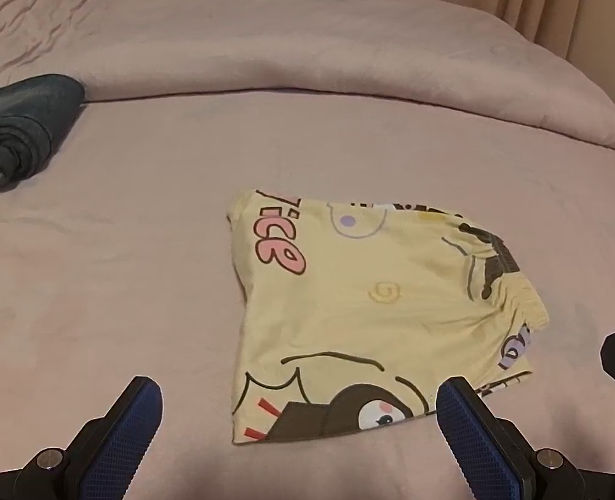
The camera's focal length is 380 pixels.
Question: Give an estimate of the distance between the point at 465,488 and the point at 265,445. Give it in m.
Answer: 0.133 m

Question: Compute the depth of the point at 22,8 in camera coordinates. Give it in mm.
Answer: 588 mm

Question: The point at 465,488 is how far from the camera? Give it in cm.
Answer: 19.5 cm

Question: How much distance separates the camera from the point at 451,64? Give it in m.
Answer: 0.560 m

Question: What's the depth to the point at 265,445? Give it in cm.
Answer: 21.1 cm

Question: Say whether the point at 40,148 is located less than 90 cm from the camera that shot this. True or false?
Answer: true

